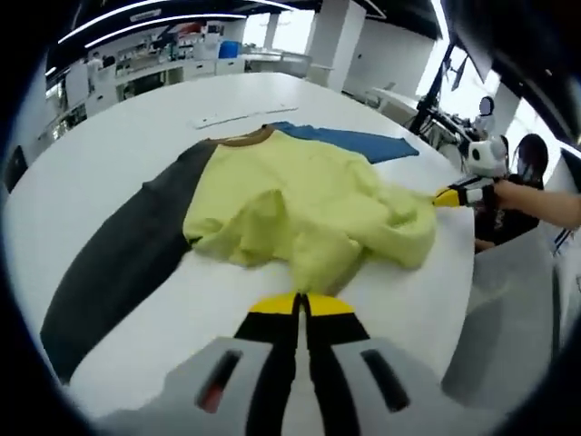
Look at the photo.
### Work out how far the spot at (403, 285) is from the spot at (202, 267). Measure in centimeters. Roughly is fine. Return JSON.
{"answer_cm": 22}

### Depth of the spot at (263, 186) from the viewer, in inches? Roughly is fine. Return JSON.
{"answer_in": 10}

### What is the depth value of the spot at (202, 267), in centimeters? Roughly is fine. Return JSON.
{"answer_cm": 16}

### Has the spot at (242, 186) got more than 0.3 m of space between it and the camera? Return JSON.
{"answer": false}

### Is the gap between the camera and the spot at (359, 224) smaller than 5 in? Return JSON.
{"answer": false}

